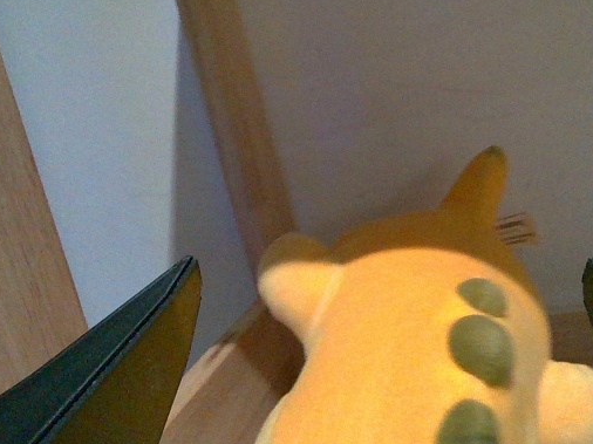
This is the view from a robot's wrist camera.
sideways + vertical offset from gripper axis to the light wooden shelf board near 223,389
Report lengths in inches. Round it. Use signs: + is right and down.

[-3, 6]

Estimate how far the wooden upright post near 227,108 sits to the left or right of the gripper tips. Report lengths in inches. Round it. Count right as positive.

-4

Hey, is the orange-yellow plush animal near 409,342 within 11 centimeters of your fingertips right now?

Yes

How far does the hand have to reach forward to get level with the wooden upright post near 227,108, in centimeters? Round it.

25

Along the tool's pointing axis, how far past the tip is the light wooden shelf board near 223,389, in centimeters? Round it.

8

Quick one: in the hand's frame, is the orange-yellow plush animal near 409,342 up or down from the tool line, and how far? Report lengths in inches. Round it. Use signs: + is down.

2

